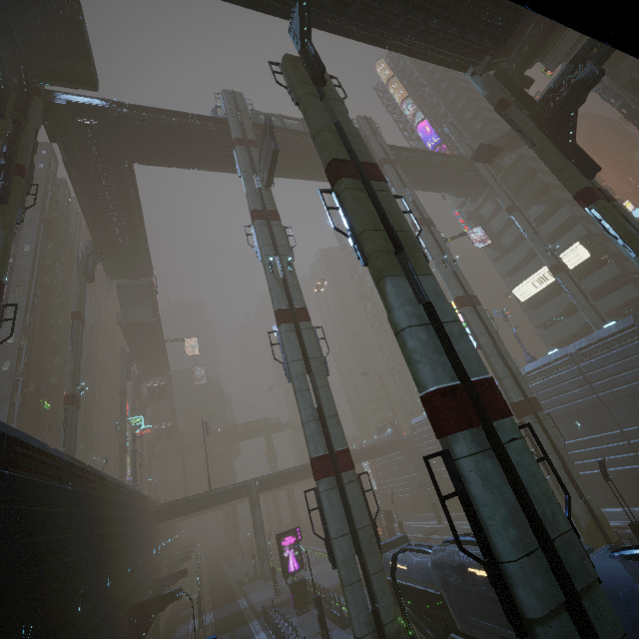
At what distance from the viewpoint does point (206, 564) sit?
7331 cm

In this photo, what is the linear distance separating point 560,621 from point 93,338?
69691 mm

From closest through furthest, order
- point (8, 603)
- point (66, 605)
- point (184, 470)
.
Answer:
point (8, 603) < point (66, 605) < point (184, 470)

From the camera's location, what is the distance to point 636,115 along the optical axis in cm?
3422

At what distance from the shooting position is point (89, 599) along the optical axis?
53.8 ft

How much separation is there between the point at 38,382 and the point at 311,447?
121 feet

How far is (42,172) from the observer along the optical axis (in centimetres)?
4362

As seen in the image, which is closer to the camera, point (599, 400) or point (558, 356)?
point (599, 400)

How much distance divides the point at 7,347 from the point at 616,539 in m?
51.6

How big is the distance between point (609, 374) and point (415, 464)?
33804 millimetres

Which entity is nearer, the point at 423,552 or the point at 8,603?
the point at 8,603

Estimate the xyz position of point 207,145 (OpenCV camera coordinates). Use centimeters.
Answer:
(-1132, -1755, 3219)

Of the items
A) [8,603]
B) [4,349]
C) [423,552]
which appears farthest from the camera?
[4,349]

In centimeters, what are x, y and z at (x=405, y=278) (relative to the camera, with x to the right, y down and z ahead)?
(265, -127, 980)

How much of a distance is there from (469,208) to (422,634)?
179 feet

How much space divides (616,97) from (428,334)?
47.6m

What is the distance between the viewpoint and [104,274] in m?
72.7

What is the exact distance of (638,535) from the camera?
17.2 metres

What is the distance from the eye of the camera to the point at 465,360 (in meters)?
8.73

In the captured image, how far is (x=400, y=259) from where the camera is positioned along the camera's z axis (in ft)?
33.7

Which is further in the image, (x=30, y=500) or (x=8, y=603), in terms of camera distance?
(x=30, y=500)

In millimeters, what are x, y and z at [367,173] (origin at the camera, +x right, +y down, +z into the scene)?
(1828, -5522, 12062)

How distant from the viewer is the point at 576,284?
32969 millimetres
